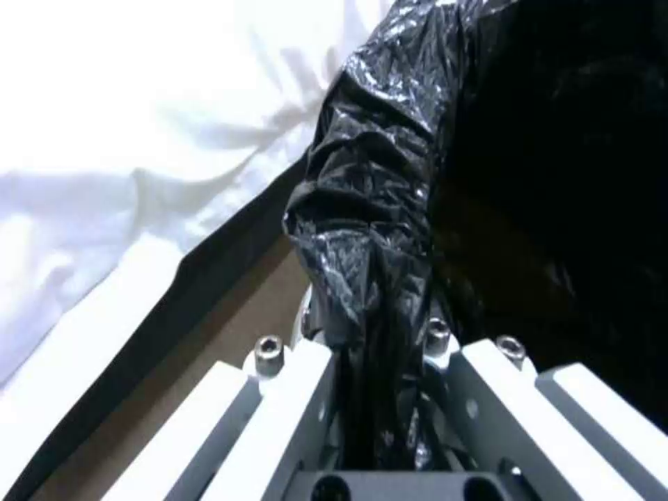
what is distance of pixel <396, 97> to the camera
Give it in m. Answer: 0.117m.
Need depth of pixel <312, 94> from the camera. Give it in m. Answer: 0.402m.
What's the as-the-crow-flies distance from pixel <312, 94> to pixel <381, 238> (m)? Answer: 0.331m.
What depth does the camera see pixel <343, 287> at (m)? Answer: 0.095m.
In the actual world, pixel <298, 142> is how far from pixel <396, 97> (m)? Answer: 0.318m.
Estimate depth: pixel <121, 122>. Give it in m. Answer: 0.220m.
Camera distance of pixel <298, 142> (m)? Answer: 0.423m.
